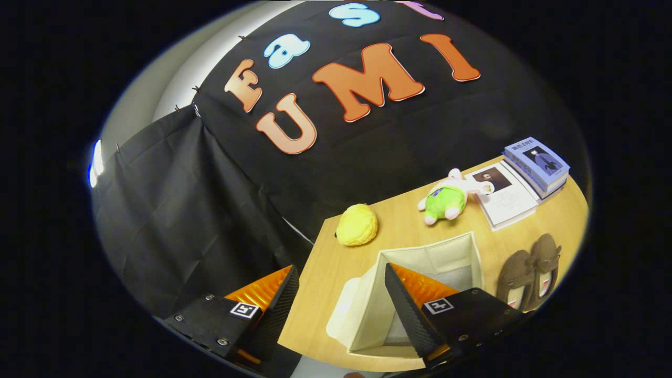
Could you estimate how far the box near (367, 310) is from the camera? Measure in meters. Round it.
Estimated at 0.21 meters.
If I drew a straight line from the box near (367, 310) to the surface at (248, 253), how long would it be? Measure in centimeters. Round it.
About 89 centimeters apart.
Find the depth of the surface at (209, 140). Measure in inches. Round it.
About 32 inches from the camera.
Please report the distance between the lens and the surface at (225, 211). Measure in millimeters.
840 millimeters, roughly.
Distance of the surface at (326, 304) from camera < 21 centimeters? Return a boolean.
False
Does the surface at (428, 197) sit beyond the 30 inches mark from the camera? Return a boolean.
False
